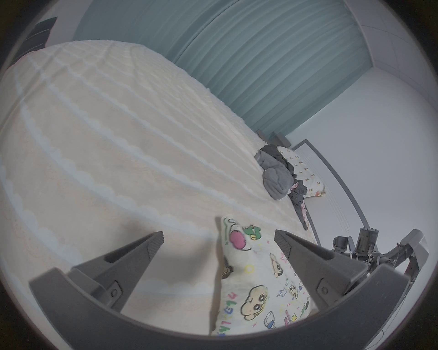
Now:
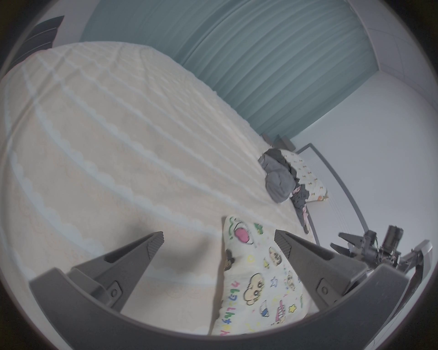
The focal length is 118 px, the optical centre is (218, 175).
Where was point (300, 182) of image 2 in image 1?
[297, 178]
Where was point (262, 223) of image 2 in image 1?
[262, 222]
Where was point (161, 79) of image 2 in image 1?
[151, 75]
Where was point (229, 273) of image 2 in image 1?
[226, 282]
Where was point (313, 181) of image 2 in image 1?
[310, 177]
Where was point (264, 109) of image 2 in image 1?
[258, 106]
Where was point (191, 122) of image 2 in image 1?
[182, 117]
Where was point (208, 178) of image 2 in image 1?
[201, 175]
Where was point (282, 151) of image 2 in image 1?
[278, 147]
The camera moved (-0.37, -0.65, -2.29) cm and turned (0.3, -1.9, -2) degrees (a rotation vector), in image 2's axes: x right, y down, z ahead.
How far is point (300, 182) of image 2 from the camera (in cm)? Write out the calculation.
Same point in image 1: (297, 178)
Lens distortion: too large to triangulate
Depth ≈ 89.5 cm
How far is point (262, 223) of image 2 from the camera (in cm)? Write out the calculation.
Same point in image 1: (262, 222)
Lens distortion: too large to triangulate
Depth ≈ 31.0 cm
